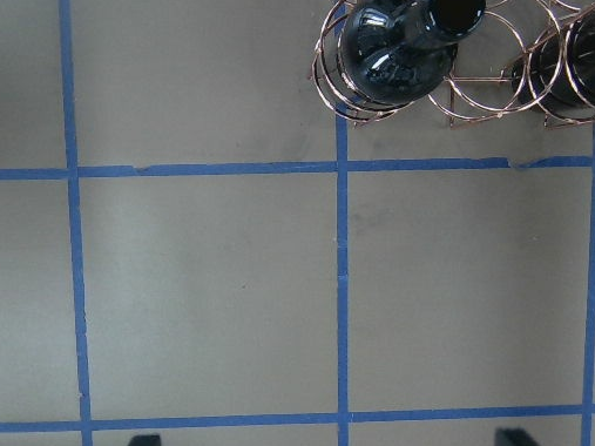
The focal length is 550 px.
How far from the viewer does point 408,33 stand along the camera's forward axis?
0.935 ft

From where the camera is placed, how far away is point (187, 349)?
1.664ft

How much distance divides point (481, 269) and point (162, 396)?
1.063 feet

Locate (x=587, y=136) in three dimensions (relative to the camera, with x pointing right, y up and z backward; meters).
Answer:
(0.267, 0.079, -0.512)

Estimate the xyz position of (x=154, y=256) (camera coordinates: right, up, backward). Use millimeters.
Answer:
(-132, -31, -500)

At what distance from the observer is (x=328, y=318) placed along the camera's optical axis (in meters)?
0.51

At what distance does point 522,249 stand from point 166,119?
1.151 ft

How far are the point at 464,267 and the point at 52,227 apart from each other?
0.38 meters

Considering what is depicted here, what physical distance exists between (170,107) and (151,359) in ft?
0.77

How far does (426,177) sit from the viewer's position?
1.665 ft

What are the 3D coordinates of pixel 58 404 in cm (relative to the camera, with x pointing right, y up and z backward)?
(-22.7, -17.2, -50.5)

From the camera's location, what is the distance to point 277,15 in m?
0.49

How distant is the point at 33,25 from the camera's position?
1.579 feet

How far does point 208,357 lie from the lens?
1.669 ft

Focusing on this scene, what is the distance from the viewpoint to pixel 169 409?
0.51 m

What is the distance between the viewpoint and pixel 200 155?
496 mm

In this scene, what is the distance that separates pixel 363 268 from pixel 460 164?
130 mm

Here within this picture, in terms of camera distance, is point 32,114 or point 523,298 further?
point 523,298

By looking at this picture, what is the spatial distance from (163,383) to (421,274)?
0.26m
